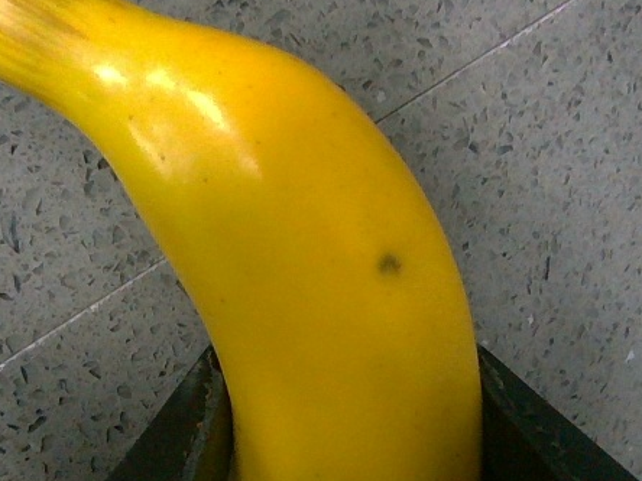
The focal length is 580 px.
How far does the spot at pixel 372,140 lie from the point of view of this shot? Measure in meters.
0.078 m

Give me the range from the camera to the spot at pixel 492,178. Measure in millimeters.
127 mm

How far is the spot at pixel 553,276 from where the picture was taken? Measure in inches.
5.5 in

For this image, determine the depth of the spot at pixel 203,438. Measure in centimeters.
7.4 cm

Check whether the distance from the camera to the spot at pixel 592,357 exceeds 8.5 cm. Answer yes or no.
yes

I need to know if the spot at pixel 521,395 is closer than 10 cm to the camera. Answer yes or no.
yes

